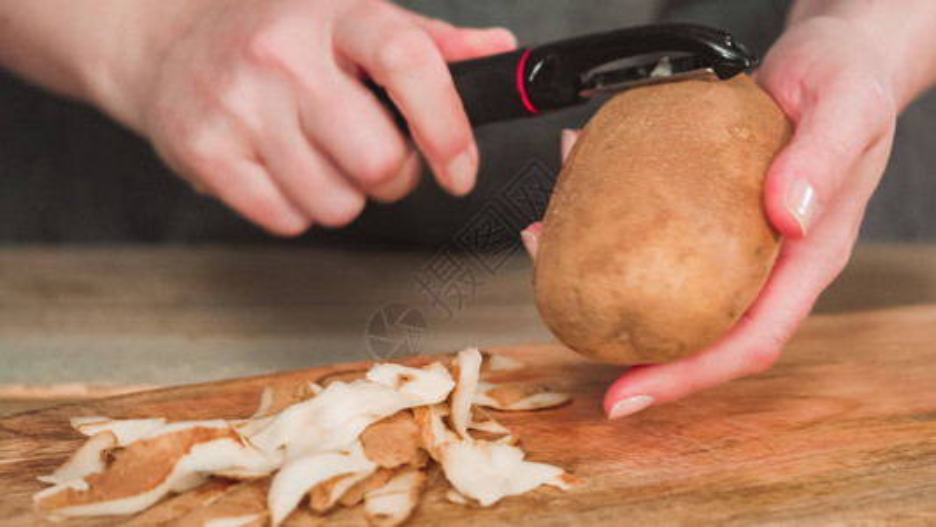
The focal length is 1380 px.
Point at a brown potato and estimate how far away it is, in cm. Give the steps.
Location: (661, 220)
Edges: (590, 357), (738, 76)
Span in pixels = sqrt((738 - 590)**2 + (357 - 76)**2) = 318 px
Real span ~ 9.7 cm
Depth = focal length * real span / span in pixels = 1380 * 9.7 / 318 = 42.1 cm
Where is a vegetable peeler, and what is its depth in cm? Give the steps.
Location: (589, 71)
Edges: (385, 102), (743, 46)
Span in pixels = sqrt((743 - 385)**2 + (102 - 46)**2) = 362 px
Real span ~ 12.7 cm
Depth = focal length * real span / span in pixels = 1380 * 12.7 / 362 = 48.4 cm
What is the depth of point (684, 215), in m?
0.41
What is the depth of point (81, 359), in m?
0.58
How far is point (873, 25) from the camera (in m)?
0.53
